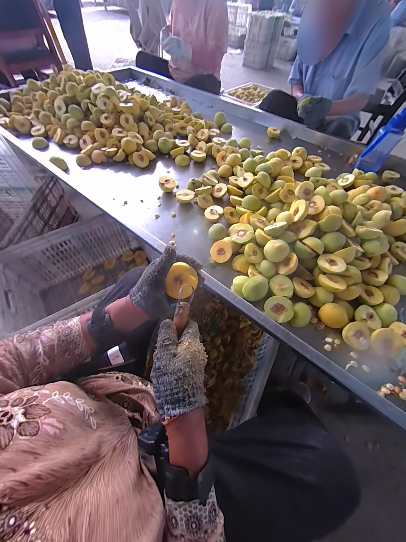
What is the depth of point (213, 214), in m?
0.642
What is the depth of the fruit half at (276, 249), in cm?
51.6
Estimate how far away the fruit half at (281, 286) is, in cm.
49.9
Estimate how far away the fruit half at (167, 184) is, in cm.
72.4
